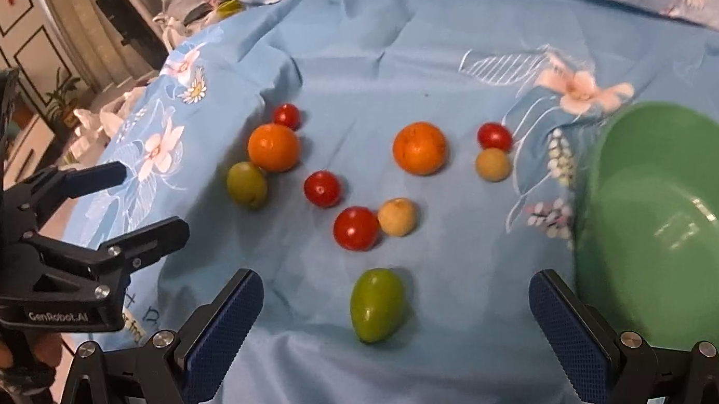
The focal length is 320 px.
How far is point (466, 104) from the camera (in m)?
0.294
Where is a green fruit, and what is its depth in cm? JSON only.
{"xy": [376, 304], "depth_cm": 16.8}
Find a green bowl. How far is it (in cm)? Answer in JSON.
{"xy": [668, 210], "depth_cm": 18.8}
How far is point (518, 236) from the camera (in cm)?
20.0
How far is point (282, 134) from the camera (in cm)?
25.5
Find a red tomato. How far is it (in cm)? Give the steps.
Pixel: (321, 186)
Opposite edges: (309, 176), (337, 203)
Span in pixels = √((337 - 309)² + (203 - 176)²) = 39 px
True span ≈ 2.9 cm
Depth = focal length × true span / span in pixels = 320 × 2.9 / 39 = 23.8 cm
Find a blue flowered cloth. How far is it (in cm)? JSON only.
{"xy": [382, 29], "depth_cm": 35.2}
